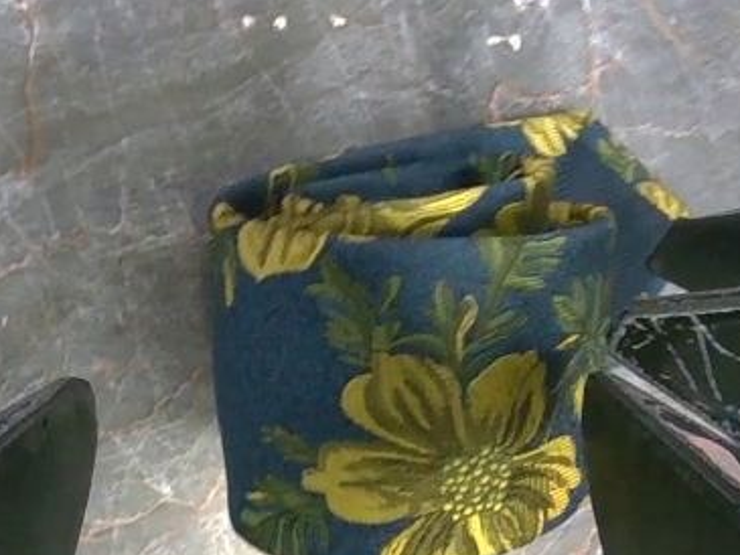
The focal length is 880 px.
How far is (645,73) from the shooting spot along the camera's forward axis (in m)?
0.23

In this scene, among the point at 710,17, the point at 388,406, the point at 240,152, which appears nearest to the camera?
the point at 388,406

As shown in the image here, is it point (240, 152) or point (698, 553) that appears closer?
point (698, 553)

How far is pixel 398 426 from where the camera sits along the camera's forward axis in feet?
0.46

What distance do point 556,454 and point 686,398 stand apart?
3.3cm

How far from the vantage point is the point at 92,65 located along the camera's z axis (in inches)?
6.85

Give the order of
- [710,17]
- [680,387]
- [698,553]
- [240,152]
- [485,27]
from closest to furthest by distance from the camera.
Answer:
[698,553] → [680,387] → [240,152] → [485,27] → [710,17]

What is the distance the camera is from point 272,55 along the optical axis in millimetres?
190

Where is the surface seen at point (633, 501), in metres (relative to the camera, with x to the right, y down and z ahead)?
(0.036, 0.031, 0.122)

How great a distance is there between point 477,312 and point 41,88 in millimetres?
97

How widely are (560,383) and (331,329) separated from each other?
4.0cm

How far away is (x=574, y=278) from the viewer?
144 millimetres

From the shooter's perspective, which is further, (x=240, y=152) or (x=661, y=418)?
(x=240, y=152)

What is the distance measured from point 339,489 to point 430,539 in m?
0.02

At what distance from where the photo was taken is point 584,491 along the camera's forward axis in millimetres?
158

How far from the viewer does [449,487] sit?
5.63 inches

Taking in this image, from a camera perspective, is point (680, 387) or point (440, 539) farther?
point (680, 387)

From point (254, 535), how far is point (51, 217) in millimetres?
75

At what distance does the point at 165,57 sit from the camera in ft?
0.59

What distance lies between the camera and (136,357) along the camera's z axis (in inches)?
7.22

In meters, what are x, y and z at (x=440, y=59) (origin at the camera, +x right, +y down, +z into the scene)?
(0.017, -0.051, 0.208)

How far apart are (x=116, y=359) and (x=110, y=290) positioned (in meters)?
0.01

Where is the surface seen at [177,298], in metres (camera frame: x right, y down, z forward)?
(-0.041, 0.005, 0.186)
